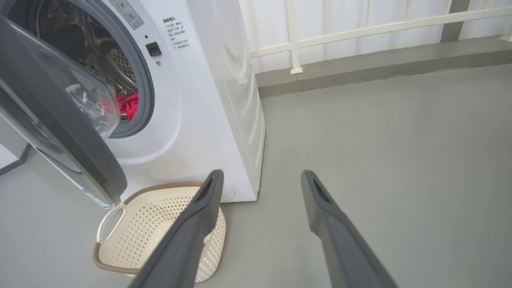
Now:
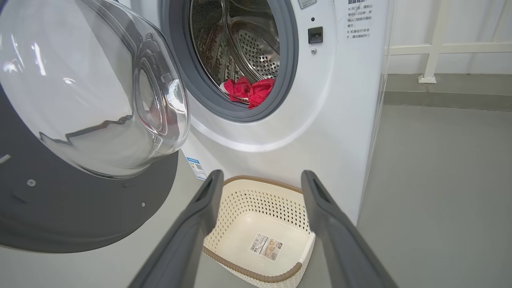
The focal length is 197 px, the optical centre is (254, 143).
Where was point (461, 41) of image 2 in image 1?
[311, 37]
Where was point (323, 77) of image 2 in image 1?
[174, 83]
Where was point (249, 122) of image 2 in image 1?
[132, 136]
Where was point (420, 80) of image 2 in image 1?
[291, 72]
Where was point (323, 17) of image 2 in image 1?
[152, 34]
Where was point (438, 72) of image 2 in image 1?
[303, 63]
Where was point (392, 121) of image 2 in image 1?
[278, 108]
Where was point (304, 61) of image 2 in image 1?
[154, 72]
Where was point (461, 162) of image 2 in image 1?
[325, 127]
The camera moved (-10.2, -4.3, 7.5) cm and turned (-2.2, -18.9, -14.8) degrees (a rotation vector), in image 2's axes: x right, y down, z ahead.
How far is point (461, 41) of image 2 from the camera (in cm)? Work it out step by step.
Match in image 1: (311, 37)
Lens distortion: too large to triangulate
Estimated depth ≈ 76.3 cm
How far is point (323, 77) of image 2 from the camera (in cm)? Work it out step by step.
Match in image 1: (174, 83)
Lens distortion: small
Without the rotation = (174, 83) rotated by (2.2, 18.9, 14.8) degrees = (259, 69)
Parallax in x = 259 - 323 = -64 px
Pixels from centre = 259 - 254 = 5 px
Depth = (focal length × move right - pixels from centre × move ahead) / parallax = (197 × (-10.2) - 5 × 7.5) / (-64) = (-2009.4 - 37.5) / (-64) = -2046.9 / (-64) = 32.0 cm
